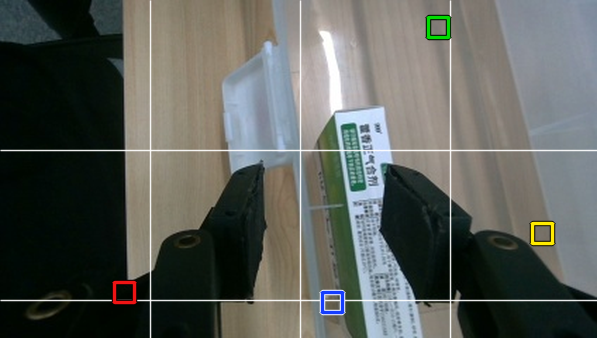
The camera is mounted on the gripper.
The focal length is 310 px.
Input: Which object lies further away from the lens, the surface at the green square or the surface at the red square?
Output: the surface at the green square
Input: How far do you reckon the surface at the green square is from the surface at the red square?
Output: around 31.7 cm
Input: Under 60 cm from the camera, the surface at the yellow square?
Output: yes
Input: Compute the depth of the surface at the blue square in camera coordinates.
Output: around 23.7 cm
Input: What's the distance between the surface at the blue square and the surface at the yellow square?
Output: around 18.9 cm
